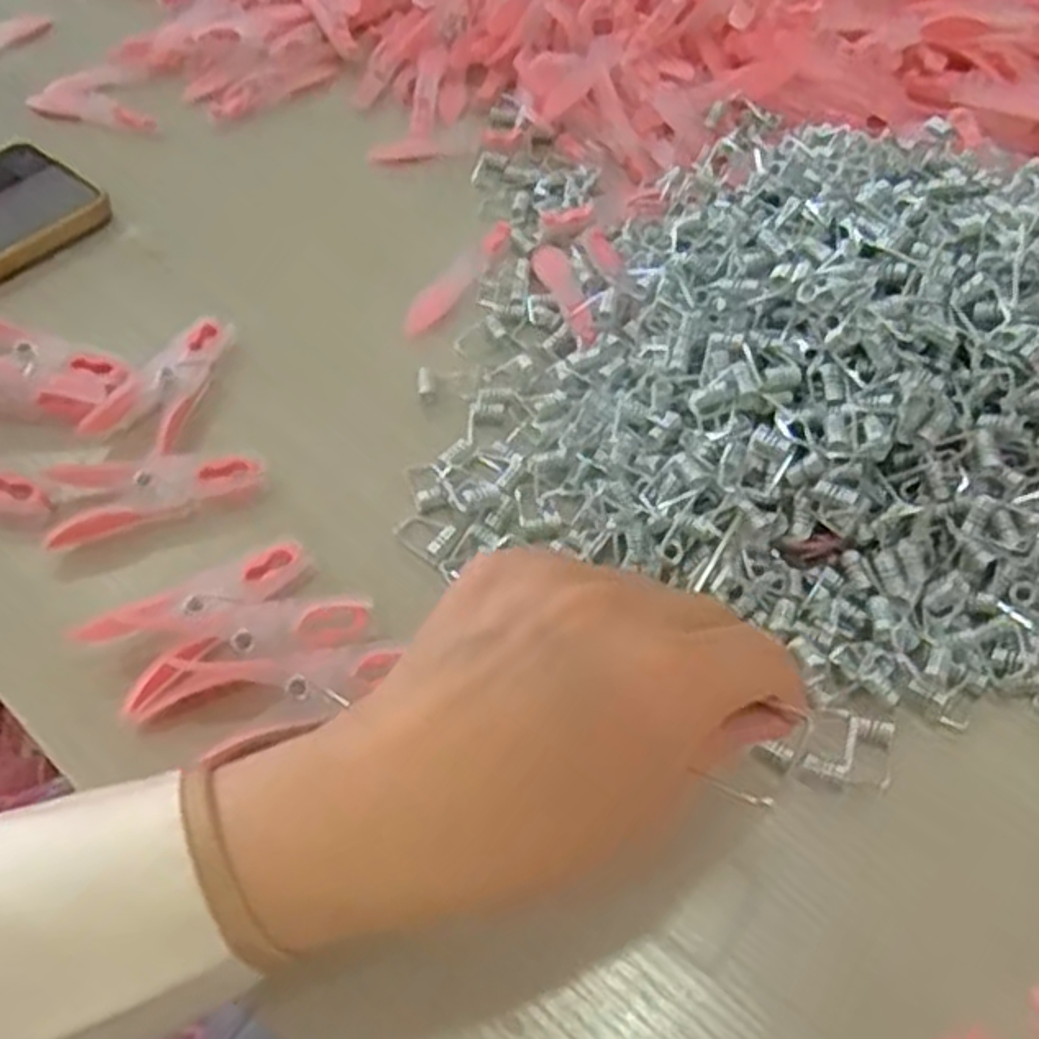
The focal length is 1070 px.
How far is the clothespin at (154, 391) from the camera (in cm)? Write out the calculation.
Edges: (95, 438), (219, 320)
True size ≈ 6.8 cm
Apparent size = √((219 - 95)² + (438 - 320)²) = 171 px
Depth = focal length × true size / apparent size = 1070 × 6.8 / 171 = 42.5 cm
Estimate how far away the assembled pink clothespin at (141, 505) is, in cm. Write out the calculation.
Edges: (50, 480), (258, 460)
True size ≈ 7.6 cm
Apparent size = √((258 - 50)² + (480 - 460)²) = 209 px
Depth = focal length × true size / apparent size = 1070 × 7.6 / 209 = 38.9 cm
